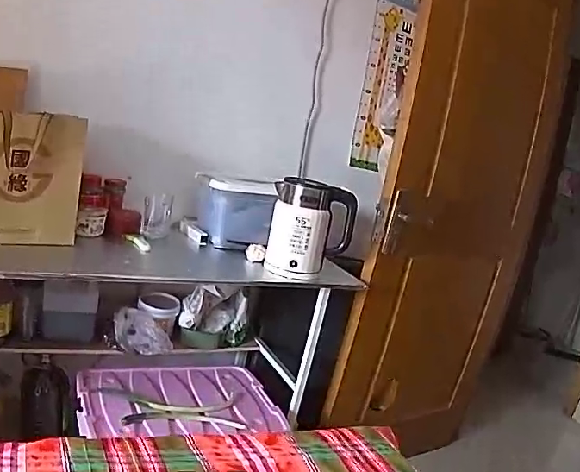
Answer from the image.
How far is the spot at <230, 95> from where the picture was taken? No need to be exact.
The camera is 63in from the spot at <230, 95>.
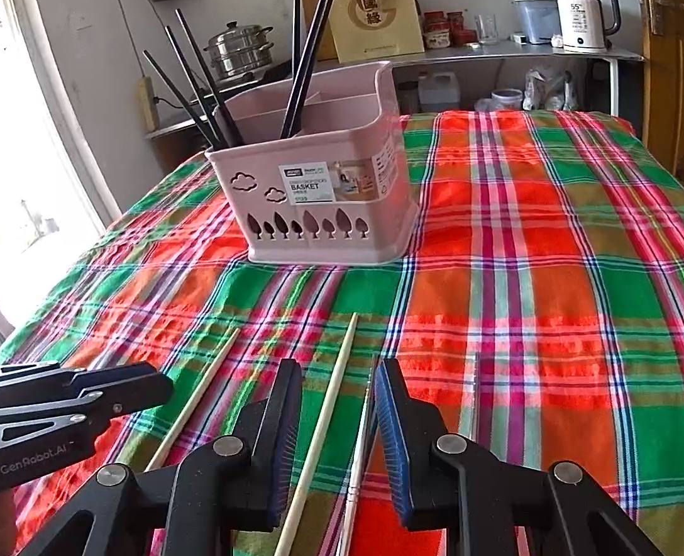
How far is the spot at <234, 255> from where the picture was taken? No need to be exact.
The camera is 14in from the spot at <234, 255>.
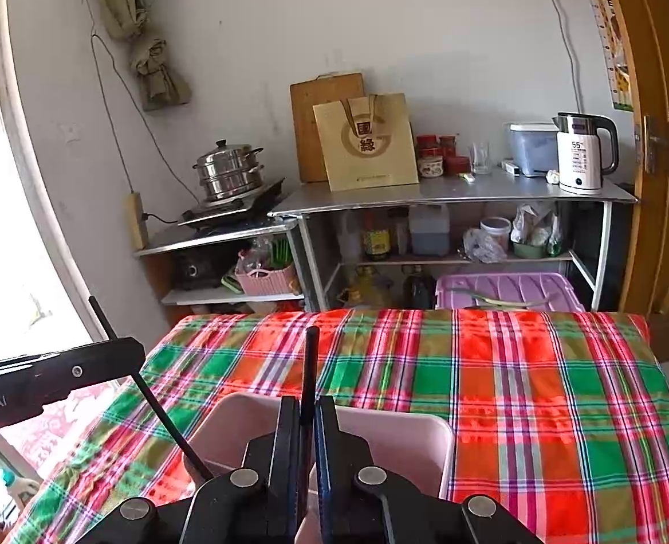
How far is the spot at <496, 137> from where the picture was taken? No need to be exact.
The camera is 49in from the spot at <496, 137>.
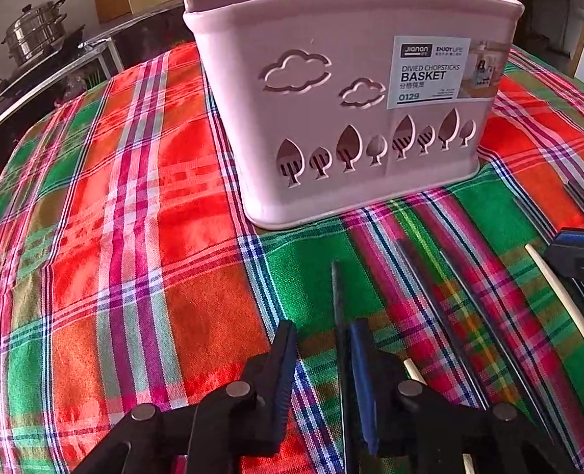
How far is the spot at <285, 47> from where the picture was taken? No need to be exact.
The camera is 4in from the spot at <285, 47>.
